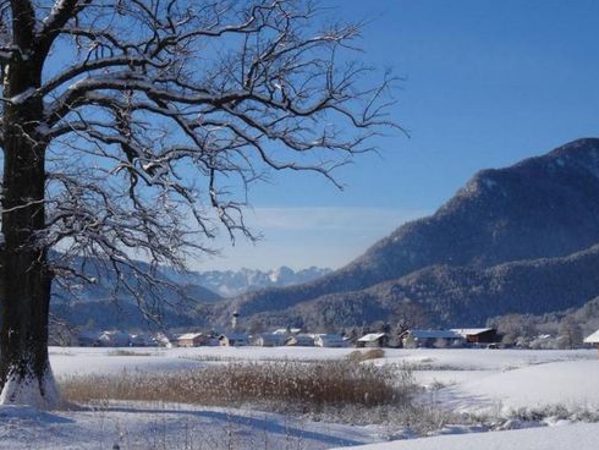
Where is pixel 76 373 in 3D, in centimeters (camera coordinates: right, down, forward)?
(-565, 377, 2259)

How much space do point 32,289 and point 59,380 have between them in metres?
7.24

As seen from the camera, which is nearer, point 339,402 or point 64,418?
point 64,418

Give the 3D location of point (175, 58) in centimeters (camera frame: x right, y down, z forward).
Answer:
(-162, -219, 1167)

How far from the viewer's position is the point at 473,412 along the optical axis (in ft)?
54.5

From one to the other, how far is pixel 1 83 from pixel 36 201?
2.12 metres

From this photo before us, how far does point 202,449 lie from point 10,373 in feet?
10.9

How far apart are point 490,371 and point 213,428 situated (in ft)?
80.6

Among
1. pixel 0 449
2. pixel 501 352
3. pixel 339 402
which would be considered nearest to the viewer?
pixel 0 449

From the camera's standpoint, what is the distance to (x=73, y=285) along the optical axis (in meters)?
12.6

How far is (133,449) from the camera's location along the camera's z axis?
29.8 feet

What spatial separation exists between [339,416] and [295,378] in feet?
8.76

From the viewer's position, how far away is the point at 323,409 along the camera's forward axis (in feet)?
48.9

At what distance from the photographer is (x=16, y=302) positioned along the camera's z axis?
11.3 m

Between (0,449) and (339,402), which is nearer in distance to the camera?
(0,449)

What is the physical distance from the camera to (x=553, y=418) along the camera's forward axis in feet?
51.2

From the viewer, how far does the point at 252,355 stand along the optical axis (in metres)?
53.0

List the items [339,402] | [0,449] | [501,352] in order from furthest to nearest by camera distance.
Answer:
[501,352] → [339,402] → [0,449]

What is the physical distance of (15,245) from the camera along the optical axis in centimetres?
1145

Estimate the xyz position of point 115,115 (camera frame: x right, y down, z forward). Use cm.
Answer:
(-255, -151, 1236)

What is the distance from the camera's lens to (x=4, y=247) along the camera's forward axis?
451 inches

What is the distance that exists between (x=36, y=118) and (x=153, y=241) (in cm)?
220
